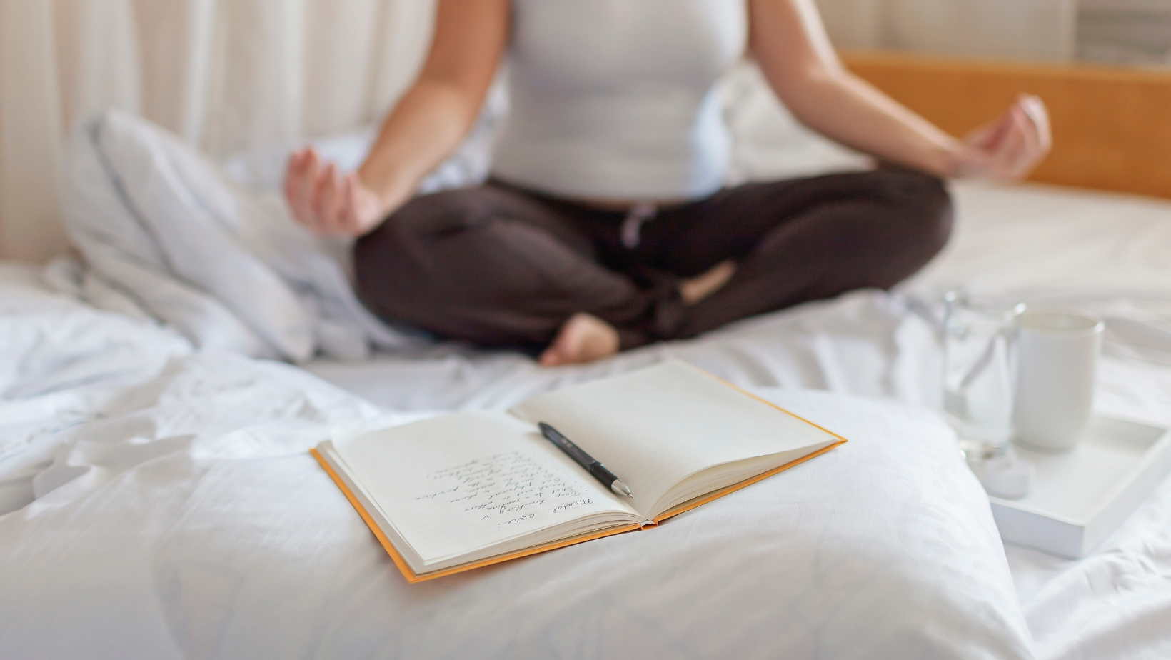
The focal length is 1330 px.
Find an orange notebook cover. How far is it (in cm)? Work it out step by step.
Location: (581, 538)
Edges: (384, 543), (843, 440)
Apparent size = √((843 - 384)² + (543 - 440)²) = 470 px
True size ≈ 26.5 cm
Depth = focal length · true size / apparent size = 1330 · 26.5 / 470 = 75.0 cm
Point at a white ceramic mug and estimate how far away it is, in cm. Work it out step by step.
Location: (1055, 376)
Edges: (1046, 449), (1064, 310)
Apparent size = √((1064 - 1046)² + (449 - 310)²) = 140 px
True size ≈ 10.4 cm
Depth = focal length · true size / apparent size = 1330 · 10.4 / 140 = 98.8 cm
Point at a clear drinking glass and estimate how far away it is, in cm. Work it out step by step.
Location: (980, 371)
Edges: (979, 296), (982, 458)
Apparent size = √((982 - 979)² + (458 - 296)²) = 162 px
True size ≈ 11.9 cm
Depth = focal length · true size / apparent size = 1330 · 11.9 / 162 = 97.7 cm
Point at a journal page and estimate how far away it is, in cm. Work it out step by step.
Location: (669, 428)
Edges: (510, 411), (837, 437)
Apparent size = √((837 - 510)² + (437 - 411)²) = 328 px
True size ≈ 21.4 cm
Depth = focal length · true size / apparent size = 1330 · 21.4 / 328 = 86.8 cm
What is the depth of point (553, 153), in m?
1.426
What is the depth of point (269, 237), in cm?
139.0
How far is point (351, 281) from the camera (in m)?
1.378
